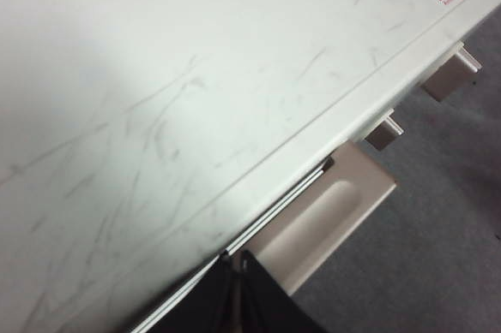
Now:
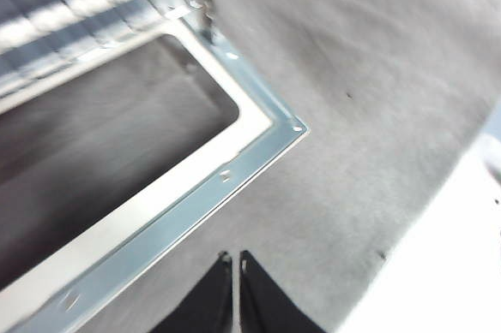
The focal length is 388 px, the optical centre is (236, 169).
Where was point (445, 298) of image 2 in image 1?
out of view
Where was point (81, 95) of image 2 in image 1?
hidden
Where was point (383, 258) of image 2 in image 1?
out of view
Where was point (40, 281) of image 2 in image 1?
out of view
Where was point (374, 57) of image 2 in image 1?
out of view
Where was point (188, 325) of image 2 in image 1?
on the gripper
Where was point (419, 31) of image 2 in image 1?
out of view
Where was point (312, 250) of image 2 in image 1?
out of view
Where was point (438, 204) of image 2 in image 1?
out of view
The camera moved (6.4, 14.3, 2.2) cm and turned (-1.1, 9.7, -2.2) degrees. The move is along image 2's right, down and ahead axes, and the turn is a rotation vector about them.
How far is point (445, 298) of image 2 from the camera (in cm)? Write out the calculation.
Match in image 1: out of view, so can't triangulate
Depth by eye ~ 34.2 cm
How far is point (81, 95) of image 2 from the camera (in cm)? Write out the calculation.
Match in image 1: hidden, so can't triangulate
Depth by eye ~ 29.2 cm
